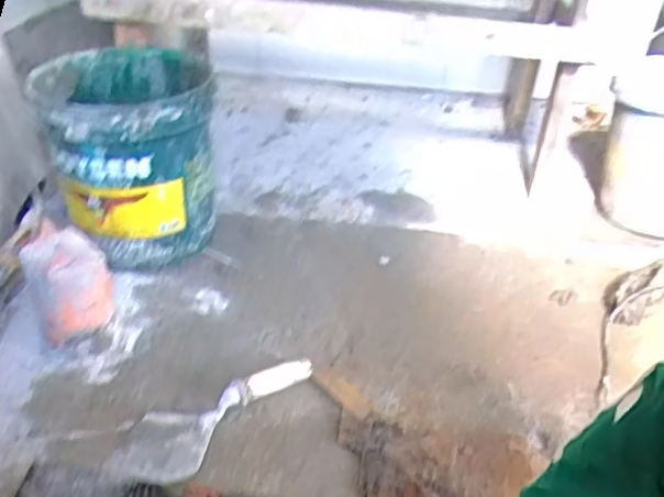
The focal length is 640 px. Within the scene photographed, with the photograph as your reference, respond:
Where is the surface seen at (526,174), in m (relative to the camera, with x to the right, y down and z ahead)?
(0.491, -0.188, 1.621)

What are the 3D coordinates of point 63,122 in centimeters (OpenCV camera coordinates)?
(-39.7, -18.6, 94.6)

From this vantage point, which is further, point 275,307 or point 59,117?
point 275,307

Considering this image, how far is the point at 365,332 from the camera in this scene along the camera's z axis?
3.418ft

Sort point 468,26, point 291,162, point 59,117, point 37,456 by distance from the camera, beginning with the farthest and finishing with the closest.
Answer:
point 291,162 > point 468,26 > point 59,117 > point 37,456

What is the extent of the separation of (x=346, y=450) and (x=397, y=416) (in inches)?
3.73

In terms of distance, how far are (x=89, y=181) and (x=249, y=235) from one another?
35.5 centimetres

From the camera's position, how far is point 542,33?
1.252 m

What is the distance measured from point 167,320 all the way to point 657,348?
2.774 ft

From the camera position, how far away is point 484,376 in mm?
1003

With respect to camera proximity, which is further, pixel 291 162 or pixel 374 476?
pixel 291 162

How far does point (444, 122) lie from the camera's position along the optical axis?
1.918 metres

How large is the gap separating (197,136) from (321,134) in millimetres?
651

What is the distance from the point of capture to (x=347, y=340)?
1033 mm

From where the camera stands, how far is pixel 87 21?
4.290 ft

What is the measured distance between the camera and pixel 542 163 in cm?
156.4

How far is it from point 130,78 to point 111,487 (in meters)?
0.721

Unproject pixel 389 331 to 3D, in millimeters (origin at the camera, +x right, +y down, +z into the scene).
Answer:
(95, 137, 1055)

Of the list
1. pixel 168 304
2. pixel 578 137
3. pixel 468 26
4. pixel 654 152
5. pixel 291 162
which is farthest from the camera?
pixel 578 137

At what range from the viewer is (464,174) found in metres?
1.562

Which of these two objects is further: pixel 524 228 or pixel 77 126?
pixel 524 228

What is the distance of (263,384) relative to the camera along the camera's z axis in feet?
2.960

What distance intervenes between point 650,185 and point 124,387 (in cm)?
117.4
